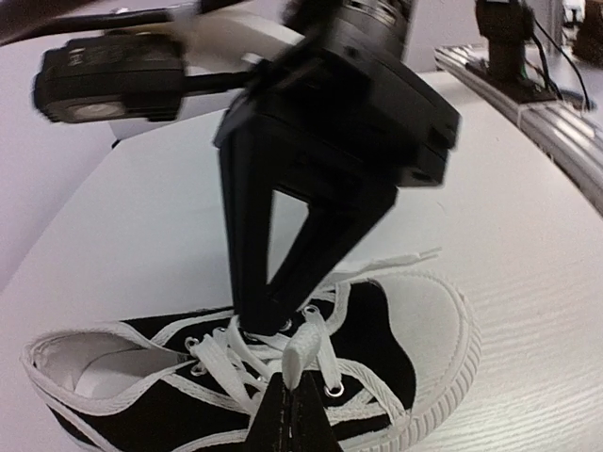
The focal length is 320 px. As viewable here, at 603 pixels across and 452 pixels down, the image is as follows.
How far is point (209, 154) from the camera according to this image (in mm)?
447

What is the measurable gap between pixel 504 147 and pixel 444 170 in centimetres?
27.0

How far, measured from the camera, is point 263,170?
103 mm

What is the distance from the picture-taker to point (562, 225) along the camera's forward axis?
19.8 cm

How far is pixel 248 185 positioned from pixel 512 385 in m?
0.171

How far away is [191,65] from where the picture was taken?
0.108 meters

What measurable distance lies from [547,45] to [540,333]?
2.146 feet

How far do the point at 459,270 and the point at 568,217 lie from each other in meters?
0.124

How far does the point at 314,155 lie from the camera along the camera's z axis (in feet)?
0.349

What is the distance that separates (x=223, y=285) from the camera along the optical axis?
24.6cm

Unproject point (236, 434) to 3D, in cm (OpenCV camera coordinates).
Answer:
(-2.3, 8.8, 11.1)

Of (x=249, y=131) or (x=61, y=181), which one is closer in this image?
(x=249, y=131)

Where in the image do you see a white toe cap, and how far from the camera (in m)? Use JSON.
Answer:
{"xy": [428, 315], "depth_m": 0.142}

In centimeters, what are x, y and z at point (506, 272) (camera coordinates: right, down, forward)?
(14.8, 3.6, 18.7)

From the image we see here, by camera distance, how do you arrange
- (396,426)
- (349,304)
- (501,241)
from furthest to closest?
(501,241) > (349,304) > (396,426)

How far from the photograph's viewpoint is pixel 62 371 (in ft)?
0.462

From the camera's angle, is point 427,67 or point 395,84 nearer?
point 395,84

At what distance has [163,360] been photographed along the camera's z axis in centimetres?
16.1
